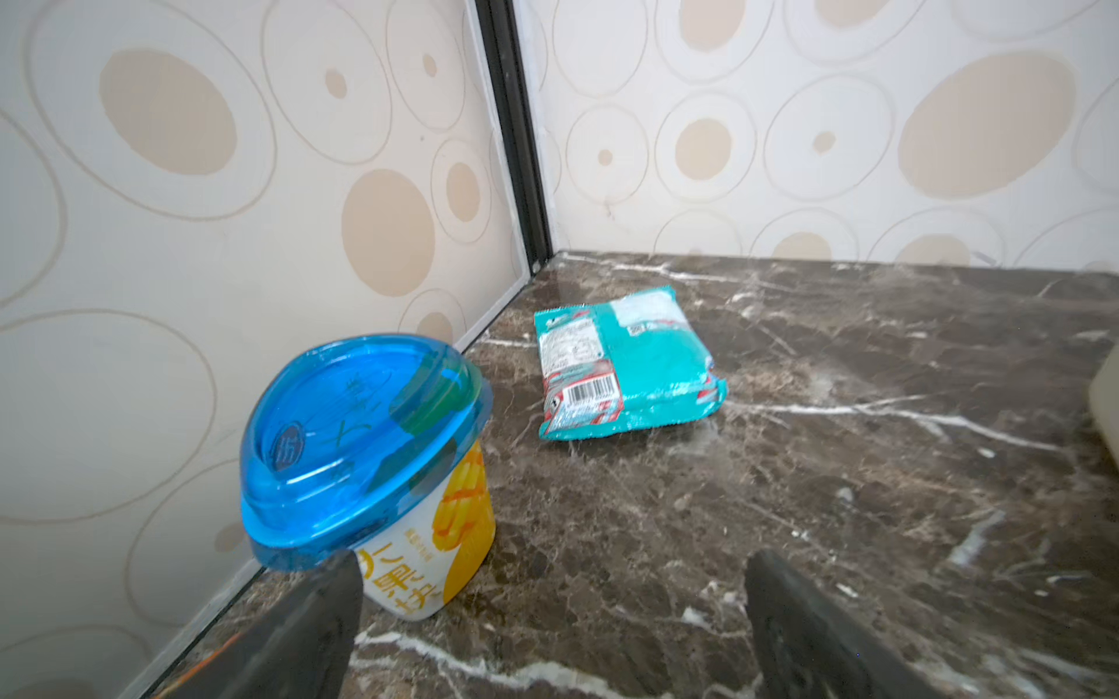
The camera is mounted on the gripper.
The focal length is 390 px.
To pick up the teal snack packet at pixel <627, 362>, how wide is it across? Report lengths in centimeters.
11.7 centimeters, roughly.
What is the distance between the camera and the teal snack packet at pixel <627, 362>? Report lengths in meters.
The depth is 0.274 meters.
